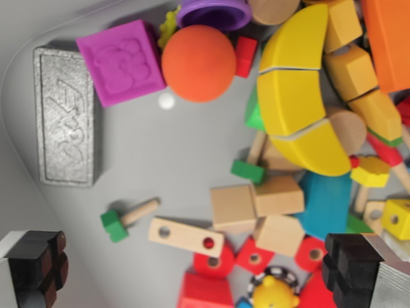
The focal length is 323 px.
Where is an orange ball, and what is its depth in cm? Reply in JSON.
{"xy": [198, 63], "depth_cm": 23.7}
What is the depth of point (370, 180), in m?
0.31
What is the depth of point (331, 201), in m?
0.32
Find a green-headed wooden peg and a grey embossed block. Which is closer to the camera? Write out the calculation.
Green-headed wooden peg: pixel (128, 219), depth ~ 33.2 cm
Grey embossed block: pixel (67, 118), depth ~ 28.5 cm
Depths: 28.5 < 33.2
Closer: grey embossed block
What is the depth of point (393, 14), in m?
0.25
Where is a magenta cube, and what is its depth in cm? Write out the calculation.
Pixel: (121, 62)
Endpoints: (89, 73), (158, 52)
Apparent span = sqrt((158 - 89)**2 + (73 - 52)**2) = 72 px
Real span ~ 5.6 cm
Distance = focal length * real span / apparent span = 323 * 5.6 / 72 = 25.1 cm
